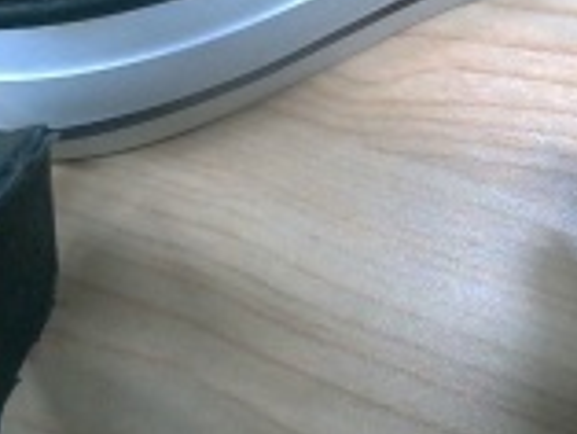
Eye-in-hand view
Query: Could you estimate how far the spot at x=365, y=196 is from the camera?
Result: roughly 4.4 inches
Query: What's the length of the vector from the spot at x=365, y=196 to the spot at x=16, y=115?
Result: roughly 1.9 inches
Query: Where along the depth axis is the spot at x=387, y=343, counting from the camera?
Result: roughly 4.1 inches
Query: Say which is more distant from the camera: the spot at x=16, y=115 or the spot at x=387, y=137.
Result: the spot at x=387, y=137
